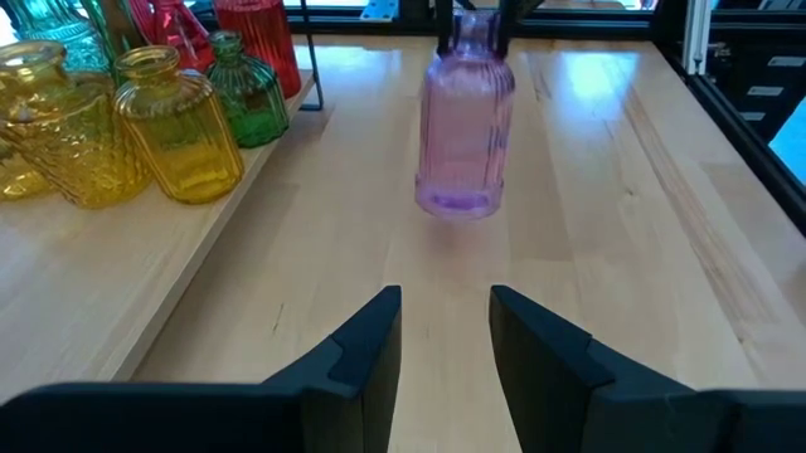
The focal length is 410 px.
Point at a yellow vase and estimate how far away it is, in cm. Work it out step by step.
Location: (169, 111)
Edges: (137, 144), (217, 99)
Apparent size = √((217 - 137)² + (144 - 99)²) = 92 px
True size ≈ 5.8 cm
Distance = focal length · true size / apparent size = 410 · 5.8 / 92 = 25.8 cm
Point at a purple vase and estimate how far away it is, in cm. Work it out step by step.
Location: (469, 89)
Edges: (422, 110), (508, 120)
Apparent size = √((508 - 422)² + (120 - 110)²) = 87 px
True size ≈ 5.4 cm
Distance = focal length · true size / apparent size = 410 · 5.4 / 87 = 25.4 cm
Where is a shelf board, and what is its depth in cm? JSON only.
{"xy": [98, 266], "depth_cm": 25.7}
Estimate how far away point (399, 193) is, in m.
0.367
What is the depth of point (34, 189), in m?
0.298
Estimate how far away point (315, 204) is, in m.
0.360
